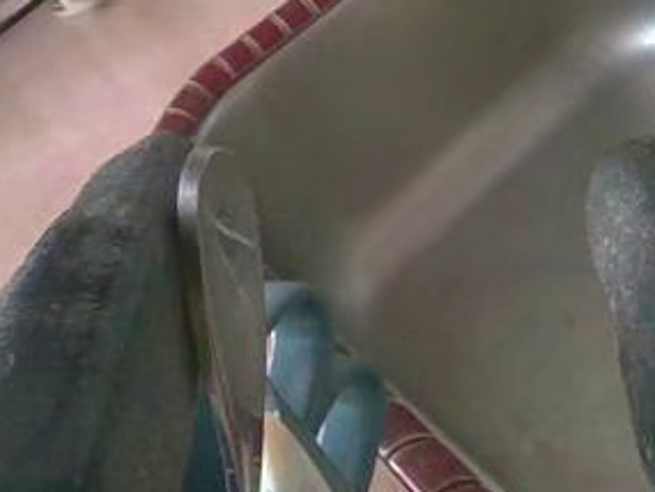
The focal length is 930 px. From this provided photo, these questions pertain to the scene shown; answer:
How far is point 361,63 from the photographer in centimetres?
50.7

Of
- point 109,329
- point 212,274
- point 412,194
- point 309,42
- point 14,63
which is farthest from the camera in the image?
point 14,63

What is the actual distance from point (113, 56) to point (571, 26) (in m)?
0.28

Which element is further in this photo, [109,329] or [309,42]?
[309,42]

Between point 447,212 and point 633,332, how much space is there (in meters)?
0.46

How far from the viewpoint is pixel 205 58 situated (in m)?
0.50

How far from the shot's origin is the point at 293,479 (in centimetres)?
12.8

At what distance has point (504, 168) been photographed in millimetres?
548

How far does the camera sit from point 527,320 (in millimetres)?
478

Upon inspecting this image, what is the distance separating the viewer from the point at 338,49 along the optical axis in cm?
49.8

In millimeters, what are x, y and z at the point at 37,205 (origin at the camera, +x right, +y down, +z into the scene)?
(-147, -22, 475)

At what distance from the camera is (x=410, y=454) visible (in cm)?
25.3

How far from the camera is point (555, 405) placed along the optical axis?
437 millimetres

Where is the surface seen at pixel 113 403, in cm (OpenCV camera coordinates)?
(-1.5, 1.1, 6.6)

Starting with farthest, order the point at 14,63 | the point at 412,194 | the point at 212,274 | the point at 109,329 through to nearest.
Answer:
the point at 14,63
the point at 412,194
the point at 212,274
the point at 109,329

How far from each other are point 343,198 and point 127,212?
1.484ft

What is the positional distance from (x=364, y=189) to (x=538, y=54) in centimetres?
13.8

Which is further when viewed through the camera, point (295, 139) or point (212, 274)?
point (295, 139)

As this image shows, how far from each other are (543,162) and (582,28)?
0.282ft

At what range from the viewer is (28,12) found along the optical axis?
74.3 cm

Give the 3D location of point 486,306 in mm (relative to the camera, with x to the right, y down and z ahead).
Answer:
(84, 31, 495)

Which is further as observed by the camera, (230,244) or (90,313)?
(230,244)

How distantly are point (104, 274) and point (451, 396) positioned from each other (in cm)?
41.3
